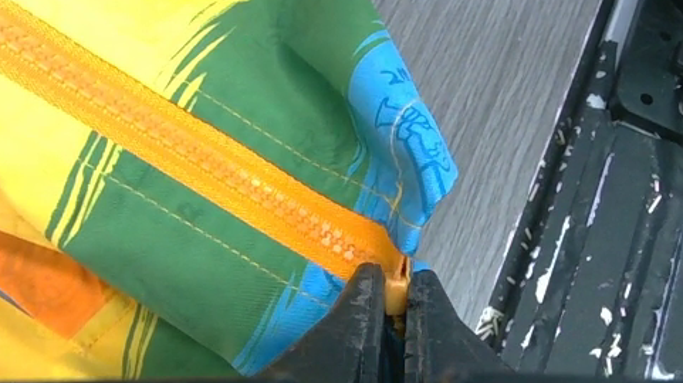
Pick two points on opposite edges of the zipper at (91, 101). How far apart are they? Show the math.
Physical size ≈ 1.7 cm
Edge pixels: (79, 121), (114, 65)
Size in the image = √((114 - 79)² + (121 - 65)²) = 66 px
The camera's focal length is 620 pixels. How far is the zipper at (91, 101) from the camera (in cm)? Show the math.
Distance = focal length · physical size / size in the image = 620 · 1.7 / 66 = 16.0 cm
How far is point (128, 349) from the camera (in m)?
0.195
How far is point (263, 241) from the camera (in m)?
0.158
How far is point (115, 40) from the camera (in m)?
0.169
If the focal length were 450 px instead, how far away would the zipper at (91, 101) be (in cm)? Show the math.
Distance = focal length · physical size / size in the image = 450 · 1.7 / 66 = 11.6 cm
